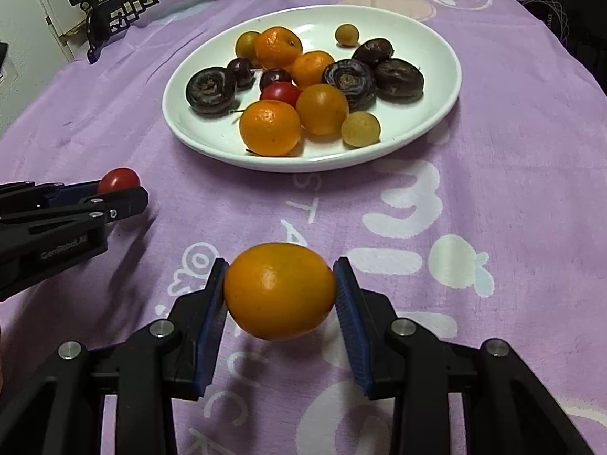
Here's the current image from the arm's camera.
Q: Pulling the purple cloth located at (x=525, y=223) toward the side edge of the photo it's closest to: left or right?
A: right
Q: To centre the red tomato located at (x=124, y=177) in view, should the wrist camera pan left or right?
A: left
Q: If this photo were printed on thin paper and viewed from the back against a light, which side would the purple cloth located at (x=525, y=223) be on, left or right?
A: left
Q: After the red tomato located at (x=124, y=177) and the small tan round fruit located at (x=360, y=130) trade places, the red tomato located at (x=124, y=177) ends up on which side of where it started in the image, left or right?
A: right
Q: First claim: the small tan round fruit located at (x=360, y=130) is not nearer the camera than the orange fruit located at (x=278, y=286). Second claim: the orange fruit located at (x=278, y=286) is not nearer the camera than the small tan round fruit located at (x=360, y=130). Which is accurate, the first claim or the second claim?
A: the first claim
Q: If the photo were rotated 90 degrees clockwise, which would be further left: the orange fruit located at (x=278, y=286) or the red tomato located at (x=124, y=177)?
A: the orange fruit
